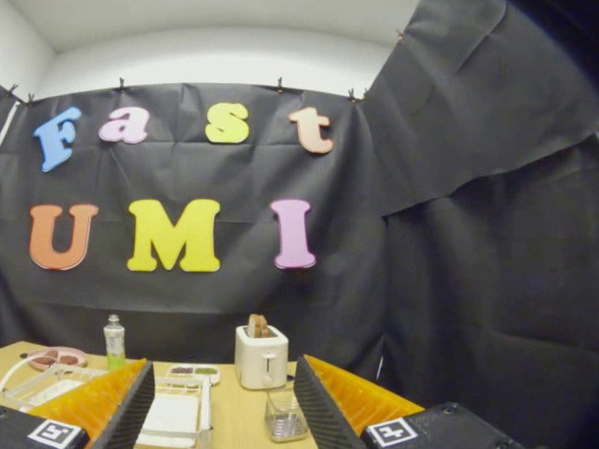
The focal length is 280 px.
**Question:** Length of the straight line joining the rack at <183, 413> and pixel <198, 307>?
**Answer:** About 53.5 centimetres

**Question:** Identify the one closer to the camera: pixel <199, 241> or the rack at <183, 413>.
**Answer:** The rack at <183, 413>

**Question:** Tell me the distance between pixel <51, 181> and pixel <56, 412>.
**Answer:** About 127.7 centimetres

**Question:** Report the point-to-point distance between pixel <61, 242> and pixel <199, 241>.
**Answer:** About 57.3 centimetres

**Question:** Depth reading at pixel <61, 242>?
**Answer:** About 81.3 centimetres

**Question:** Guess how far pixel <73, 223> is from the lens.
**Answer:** About 84.9 centimetres

